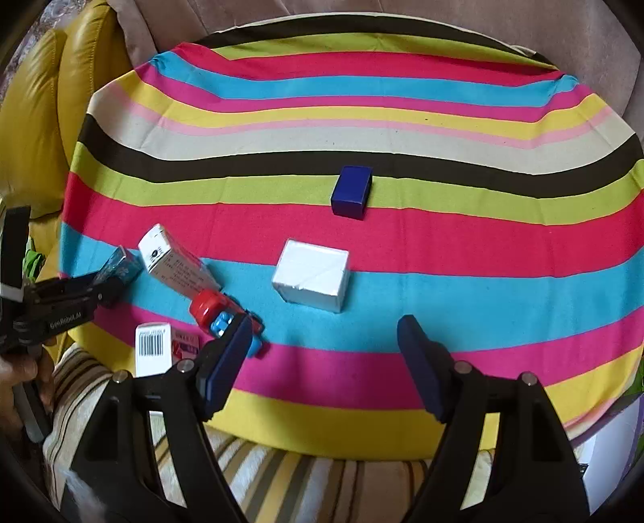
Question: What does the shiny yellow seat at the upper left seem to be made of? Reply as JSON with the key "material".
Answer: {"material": "leather or faux leather"}

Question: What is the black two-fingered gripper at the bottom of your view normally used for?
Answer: It is used for grasping and picking up objects.

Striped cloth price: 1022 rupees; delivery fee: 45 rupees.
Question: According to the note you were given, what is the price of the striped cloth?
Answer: The striped cloth costs 1022 rupees.

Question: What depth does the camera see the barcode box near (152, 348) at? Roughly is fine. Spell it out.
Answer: One hundred thirty-five millimetres

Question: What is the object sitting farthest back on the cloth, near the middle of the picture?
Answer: It is a small dark blue box.

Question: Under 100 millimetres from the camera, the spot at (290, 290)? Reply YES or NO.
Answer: NO

